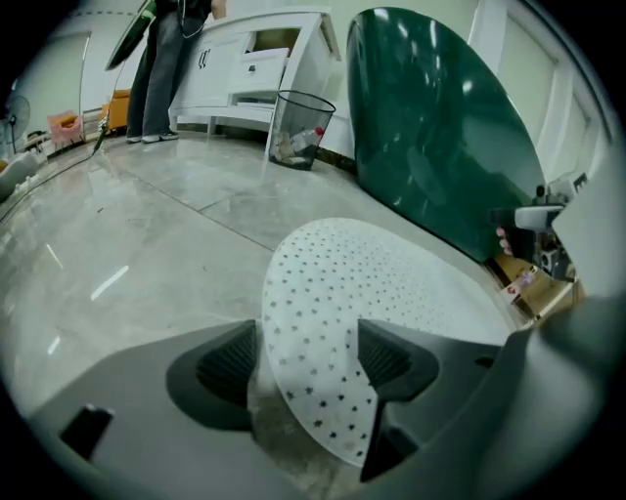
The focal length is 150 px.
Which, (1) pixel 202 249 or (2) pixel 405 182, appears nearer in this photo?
(1) pixel 202 249

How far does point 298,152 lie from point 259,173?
8.95 inches

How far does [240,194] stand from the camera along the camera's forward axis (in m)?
0.238

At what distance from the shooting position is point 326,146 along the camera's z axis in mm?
742

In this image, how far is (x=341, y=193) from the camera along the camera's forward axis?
0.433 m

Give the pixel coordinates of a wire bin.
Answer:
(298, 128)

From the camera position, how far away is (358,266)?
0.137 meters

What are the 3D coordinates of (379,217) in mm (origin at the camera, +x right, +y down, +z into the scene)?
(183, -91, 380)

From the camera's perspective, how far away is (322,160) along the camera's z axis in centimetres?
89.4

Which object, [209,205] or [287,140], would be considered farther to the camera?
[287,140]

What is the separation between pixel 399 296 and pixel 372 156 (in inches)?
20.31

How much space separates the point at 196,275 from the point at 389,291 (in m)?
0.177

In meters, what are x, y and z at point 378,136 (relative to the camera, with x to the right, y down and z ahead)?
(0.216, -0.378, 0.391)

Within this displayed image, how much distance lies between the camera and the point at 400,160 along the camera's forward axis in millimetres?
392

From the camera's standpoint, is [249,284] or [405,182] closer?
[249,284]

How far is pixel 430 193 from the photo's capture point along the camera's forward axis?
39.6 centimetres

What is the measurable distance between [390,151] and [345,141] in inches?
15.94

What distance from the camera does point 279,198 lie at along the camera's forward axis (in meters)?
0.269
